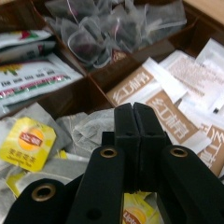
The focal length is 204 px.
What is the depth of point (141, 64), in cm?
19.0
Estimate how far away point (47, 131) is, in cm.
14.0
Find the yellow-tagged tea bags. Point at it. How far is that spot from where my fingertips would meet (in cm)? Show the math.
Where the fingertips would meet: pixel (127, 123), depth ≈ 11.2 cm
Yellow-tagged tea bags: pixel (26, 142), depth ≈ 13.0 cm
Ahead = object depth - fingertip depth = 13.0 - 11.2 = 1.8 cm
Right of the fingertips ≈ -6.3 cm
Down from the fingertips ≈ 1.3 cm
Distance = √(ahead² + right² + down²) = √(1.8² + (-6.3)² + 1.3²) = 6.7 cm
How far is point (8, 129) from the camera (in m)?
0.13
